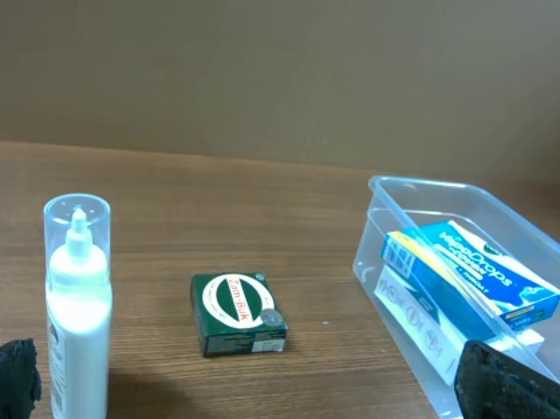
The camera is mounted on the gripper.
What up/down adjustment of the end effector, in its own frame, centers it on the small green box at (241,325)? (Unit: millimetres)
142 millimeters down
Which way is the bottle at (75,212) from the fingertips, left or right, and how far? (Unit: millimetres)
81 millimeters to the left
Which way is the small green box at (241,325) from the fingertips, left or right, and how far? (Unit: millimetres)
7 millimeters to the left
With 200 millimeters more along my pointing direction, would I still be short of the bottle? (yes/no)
No
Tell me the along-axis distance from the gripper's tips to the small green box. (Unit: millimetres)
Approximately 174 millimeters
